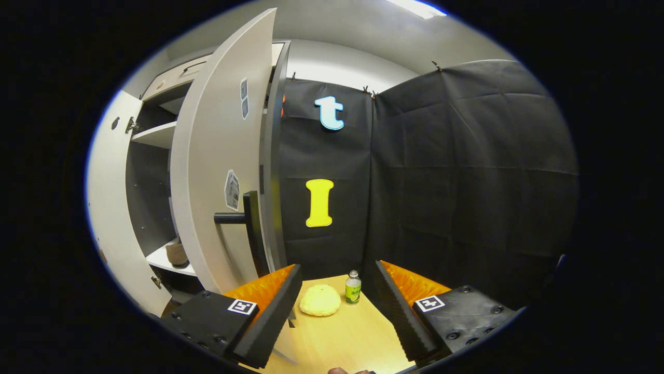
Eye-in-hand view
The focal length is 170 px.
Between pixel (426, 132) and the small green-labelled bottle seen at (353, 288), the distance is 35.1 inches.
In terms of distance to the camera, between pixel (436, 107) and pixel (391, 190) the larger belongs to pixel (391, 190).
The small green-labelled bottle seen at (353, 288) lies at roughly 22.6 inches from the camera.
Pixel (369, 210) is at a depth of 44.9 inches.
